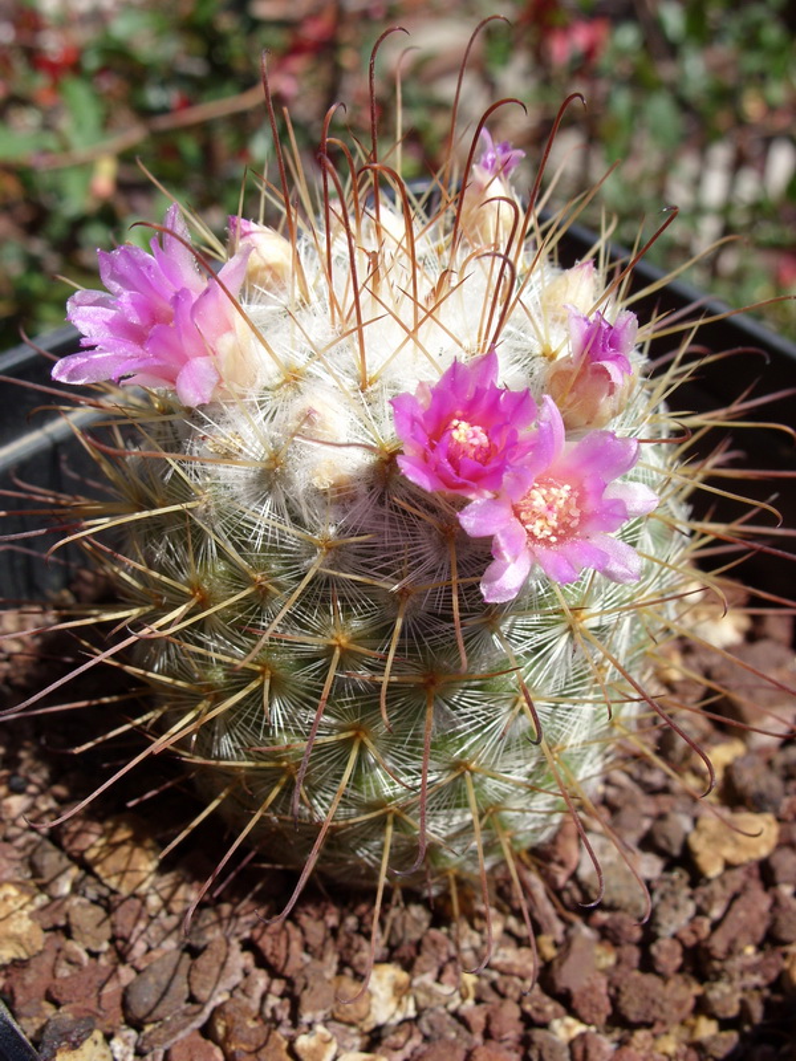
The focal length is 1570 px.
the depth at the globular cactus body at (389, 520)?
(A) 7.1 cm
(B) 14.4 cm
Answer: (B) 14.4 cm
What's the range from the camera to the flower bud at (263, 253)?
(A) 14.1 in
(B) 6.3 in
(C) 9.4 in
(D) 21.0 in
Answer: (B) 6.3 in
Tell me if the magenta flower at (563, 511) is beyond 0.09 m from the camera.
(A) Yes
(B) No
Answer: (A) Yes
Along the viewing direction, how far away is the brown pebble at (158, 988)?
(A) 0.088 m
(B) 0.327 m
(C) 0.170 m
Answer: (C) 0.170 m
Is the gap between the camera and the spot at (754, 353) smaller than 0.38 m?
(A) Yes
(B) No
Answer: (A) Yes
